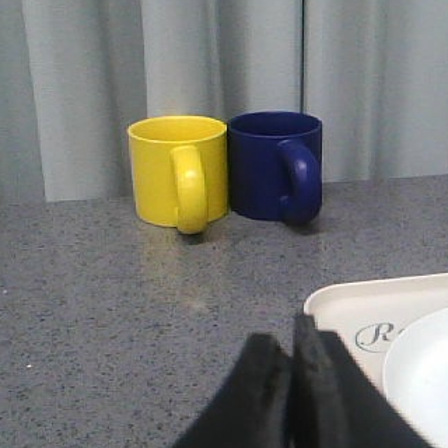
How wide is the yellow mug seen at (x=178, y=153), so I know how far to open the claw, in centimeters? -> 8.2
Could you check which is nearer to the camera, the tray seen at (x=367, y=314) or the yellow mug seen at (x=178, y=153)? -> tray
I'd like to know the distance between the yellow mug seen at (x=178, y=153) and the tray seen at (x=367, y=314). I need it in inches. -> 8.6
